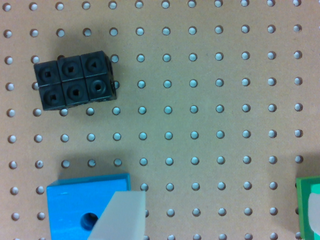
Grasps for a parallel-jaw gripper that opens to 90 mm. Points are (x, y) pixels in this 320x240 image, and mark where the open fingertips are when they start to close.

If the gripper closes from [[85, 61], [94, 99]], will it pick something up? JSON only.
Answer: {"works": false, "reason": "too_narrow"}

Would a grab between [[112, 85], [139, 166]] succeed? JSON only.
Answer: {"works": false, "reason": "finger_hits_object"}

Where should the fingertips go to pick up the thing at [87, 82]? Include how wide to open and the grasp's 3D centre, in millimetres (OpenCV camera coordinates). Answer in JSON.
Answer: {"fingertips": [[72, 49], [85, 116]], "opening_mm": 64, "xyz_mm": [-76, -34, 288]}

